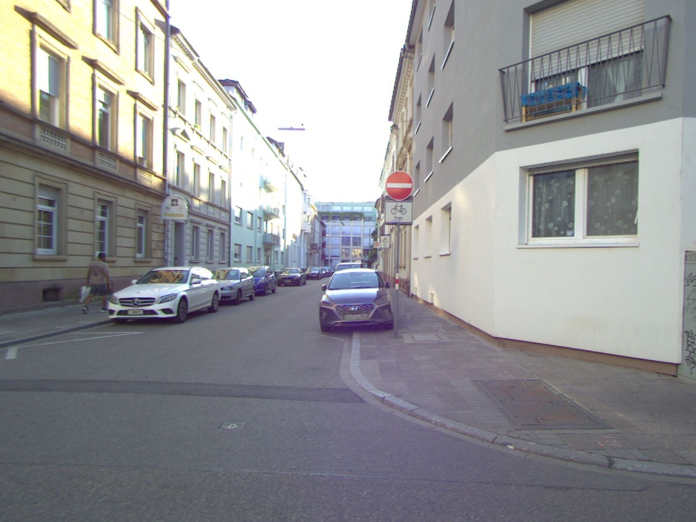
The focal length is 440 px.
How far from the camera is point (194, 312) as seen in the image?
13604 mm

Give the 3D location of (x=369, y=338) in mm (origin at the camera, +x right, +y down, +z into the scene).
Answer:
(459, 1571, 9270)

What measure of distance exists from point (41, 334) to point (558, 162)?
1074 cm

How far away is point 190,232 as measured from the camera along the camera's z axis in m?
25.9

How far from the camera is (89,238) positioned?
15.7 m

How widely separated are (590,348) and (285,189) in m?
51.0

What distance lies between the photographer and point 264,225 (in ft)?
147

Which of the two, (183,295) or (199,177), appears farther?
(199,177)

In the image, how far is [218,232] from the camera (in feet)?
101

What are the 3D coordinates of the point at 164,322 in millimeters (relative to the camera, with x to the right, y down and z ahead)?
(-4643, 1485, 11258)

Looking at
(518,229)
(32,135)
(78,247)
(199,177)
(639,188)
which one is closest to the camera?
(639,188)

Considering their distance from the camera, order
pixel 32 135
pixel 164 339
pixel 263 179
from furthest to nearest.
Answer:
pixel 263 179, pixel 32 135, pixel 164 339

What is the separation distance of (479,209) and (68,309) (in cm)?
1152

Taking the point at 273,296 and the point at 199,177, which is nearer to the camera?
the point at 273,296

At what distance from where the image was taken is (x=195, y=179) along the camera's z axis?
26.0 metres

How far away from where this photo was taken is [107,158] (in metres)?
16.7

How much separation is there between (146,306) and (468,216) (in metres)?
8.05

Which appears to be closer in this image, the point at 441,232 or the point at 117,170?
the point at 441,232

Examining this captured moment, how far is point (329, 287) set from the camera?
10.5m

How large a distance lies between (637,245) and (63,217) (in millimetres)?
15493

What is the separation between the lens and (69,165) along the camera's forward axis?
1448cm

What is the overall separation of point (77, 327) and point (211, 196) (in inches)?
747

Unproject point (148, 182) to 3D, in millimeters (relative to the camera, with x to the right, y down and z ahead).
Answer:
(-8808, -3302, 19759)
